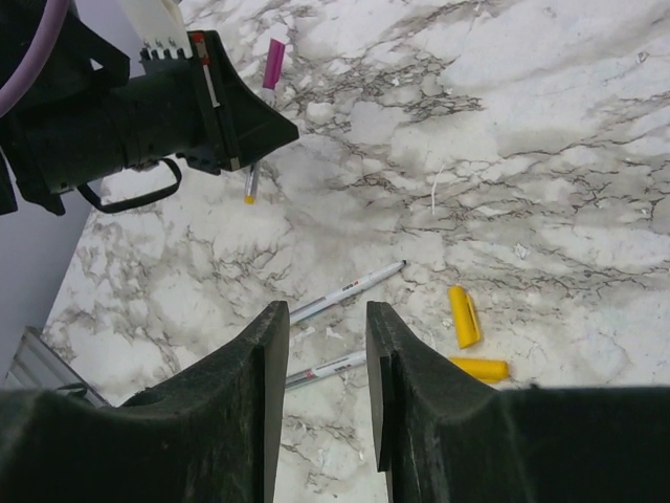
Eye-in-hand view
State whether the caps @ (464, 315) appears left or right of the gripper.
It's right for the caps @ (464, 315).
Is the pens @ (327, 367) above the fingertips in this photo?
No.
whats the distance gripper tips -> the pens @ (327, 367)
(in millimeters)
211 millimeters.
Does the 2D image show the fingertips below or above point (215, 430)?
The fingertips appear above point (215, 430) in the 2D image.
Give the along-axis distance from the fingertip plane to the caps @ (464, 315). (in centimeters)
7.8 centimeters.
